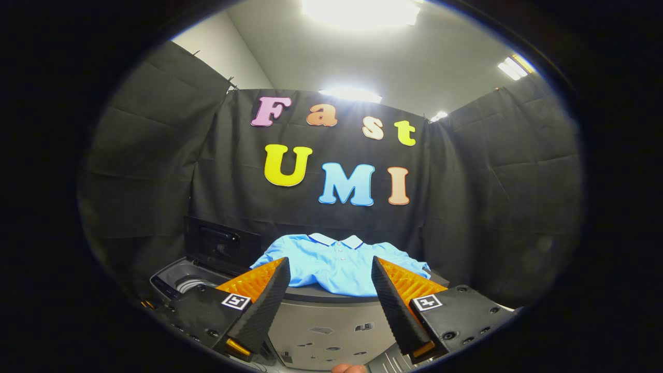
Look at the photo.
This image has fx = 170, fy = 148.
The blue shirt at (340,261) sits 35.4 cm from the camera.
Comparing the point at (308,250) with the point at (402,160), the nearer to the camera is the point at (308,250).
Of the pair the point at (352,260) and the point at (254,168), the one farther out is the point at (254,168).
Measured point to point, the point at (291,152) and the blue shirt at (340,261) are 96.7 cm apart.
